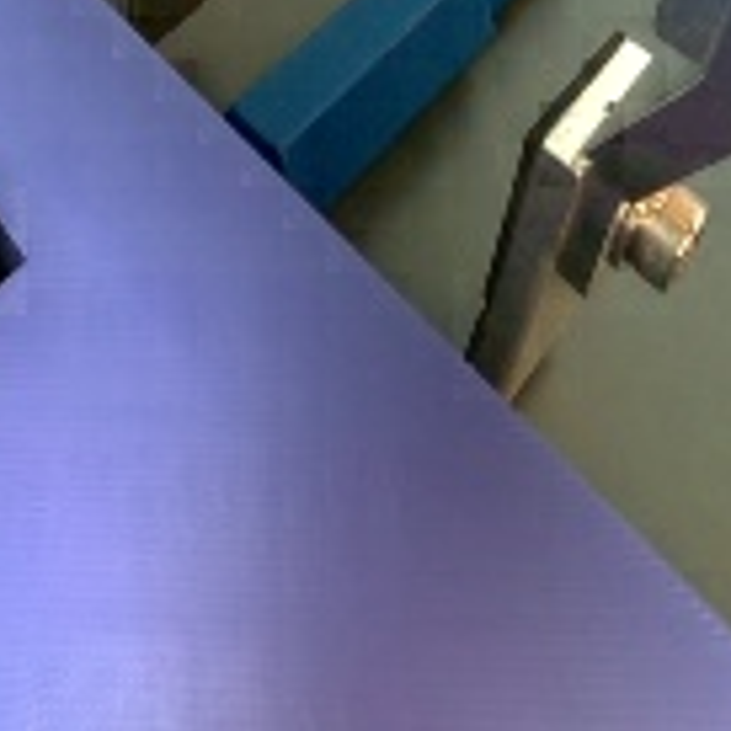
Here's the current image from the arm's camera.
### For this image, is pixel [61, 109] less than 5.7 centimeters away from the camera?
No.

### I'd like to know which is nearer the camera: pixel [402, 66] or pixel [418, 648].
Pixel [418, 648].

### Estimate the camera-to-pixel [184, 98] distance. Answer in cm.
~8.6 centimeters.

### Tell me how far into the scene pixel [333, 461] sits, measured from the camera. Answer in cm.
~6.9 centimeters.

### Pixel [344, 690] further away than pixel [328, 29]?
No.

